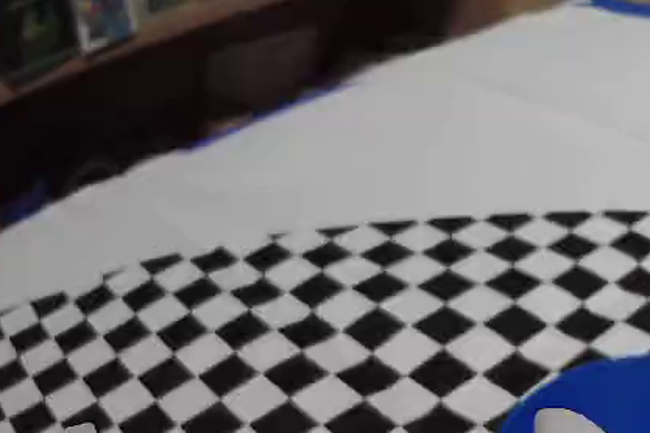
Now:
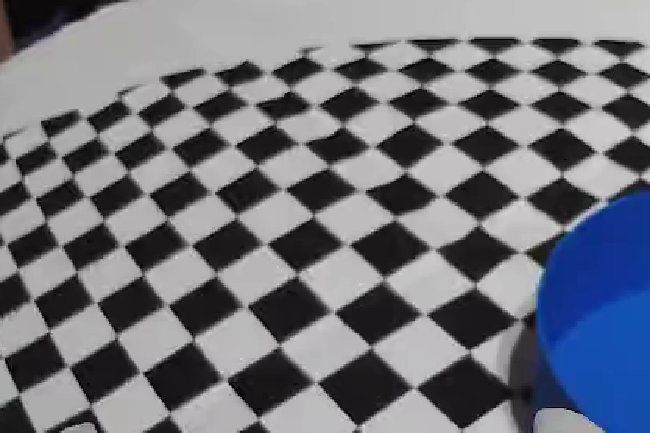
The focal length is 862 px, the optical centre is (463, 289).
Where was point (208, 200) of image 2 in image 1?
[192, 383]
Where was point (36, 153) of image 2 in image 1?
[29, 332]
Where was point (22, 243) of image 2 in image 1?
[23, 418]
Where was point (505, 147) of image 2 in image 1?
[463, 325]
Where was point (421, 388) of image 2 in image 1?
out of view
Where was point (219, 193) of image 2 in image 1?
[202, 377]
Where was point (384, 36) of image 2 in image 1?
[346, 220]
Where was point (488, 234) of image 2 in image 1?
[450, 409]
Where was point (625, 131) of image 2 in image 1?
[575, 302]
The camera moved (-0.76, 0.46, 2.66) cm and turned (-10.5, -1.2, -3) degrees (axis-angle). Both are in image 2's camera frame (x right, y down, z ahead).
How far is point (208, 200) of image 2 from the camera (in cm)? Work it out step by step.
Same point in image 1: (192, 383)
Lens distortion: too large to triangulate
Depth by eye ≈ 30.4 cm
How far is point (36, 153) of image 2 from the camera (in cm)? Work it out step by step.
Same point in image 1: (29, 332)
Lens distortion: too large to triangulate
Depth by eye ≈ 33.8 cm
